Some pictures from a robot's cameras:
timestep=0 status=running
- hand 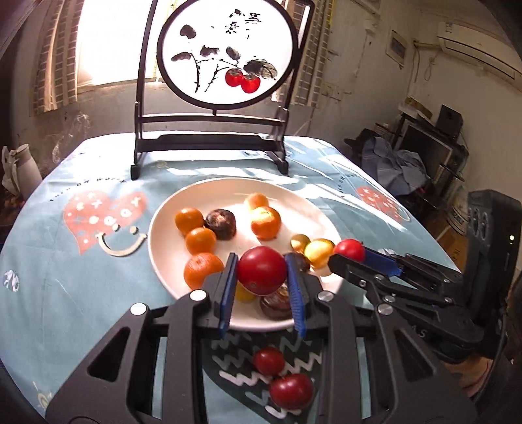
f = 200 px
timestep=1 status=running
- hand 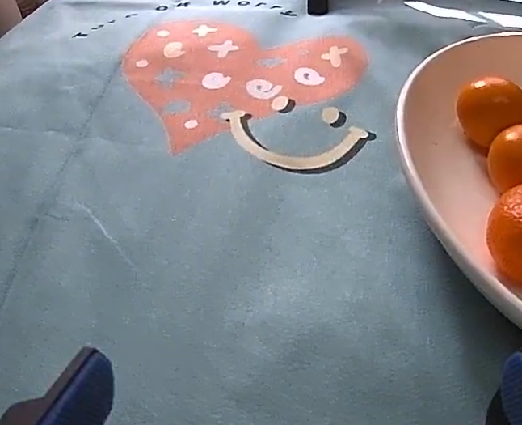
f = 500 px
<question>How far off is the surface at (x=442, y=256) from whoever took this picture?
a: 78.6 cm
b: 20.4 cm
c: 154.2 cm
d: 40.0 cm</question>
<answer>b</answer>
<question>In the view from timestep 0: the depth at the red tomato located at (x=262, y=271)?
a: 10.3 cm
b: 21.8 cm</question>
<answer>a</answer>
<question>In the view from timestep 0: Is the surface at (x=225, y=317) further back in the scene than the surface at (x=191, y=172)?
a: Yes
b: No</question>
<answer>b</answer>
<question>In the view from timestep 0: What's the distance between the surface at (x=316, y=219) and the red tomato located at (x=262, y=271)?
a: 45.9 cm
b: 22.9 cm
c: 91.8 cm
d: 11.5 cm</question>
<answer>b</answer>
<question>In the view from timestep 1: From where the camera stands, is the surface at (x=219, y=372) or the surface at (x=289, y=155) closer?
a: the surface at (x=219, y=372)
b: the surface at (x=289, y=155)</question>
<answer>a</answer>
